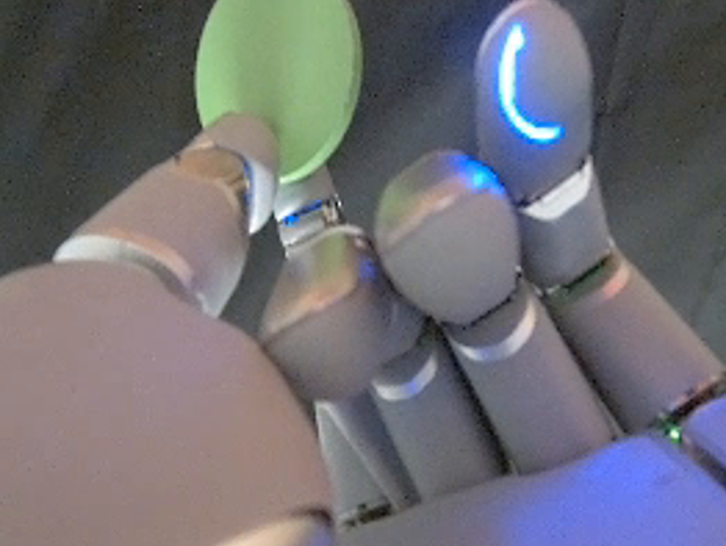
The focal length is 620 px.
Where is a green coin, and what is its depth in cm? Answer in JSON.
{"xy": [278, 54], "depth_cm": 12.2}
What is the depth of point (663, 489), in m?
0.071
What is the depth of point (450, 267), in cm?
7.9
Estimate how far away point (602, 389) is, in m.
0.097
